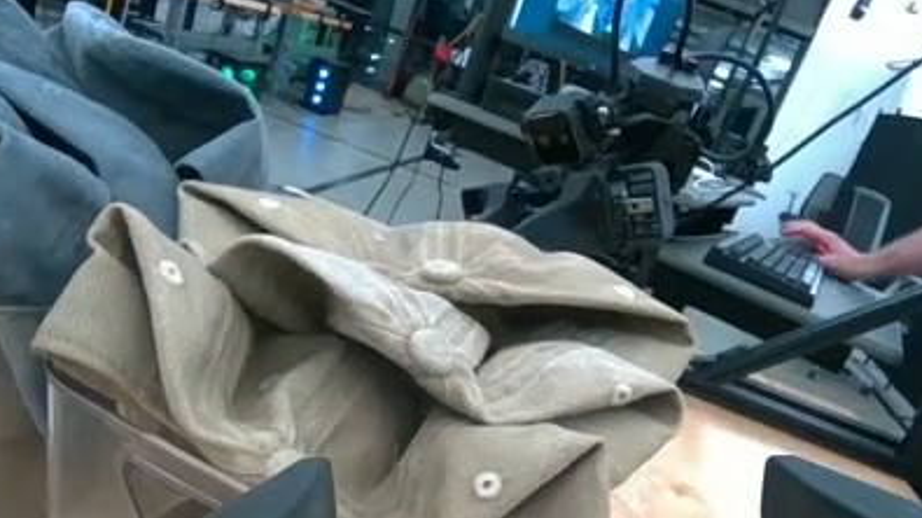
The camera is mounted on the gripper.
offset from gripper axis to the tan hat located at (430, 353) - left: 23 millimetres, down: 27 millimetres
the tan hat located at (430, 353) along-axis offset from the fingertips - 125 millimetres
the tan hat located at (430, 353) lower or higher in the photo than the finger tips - higher
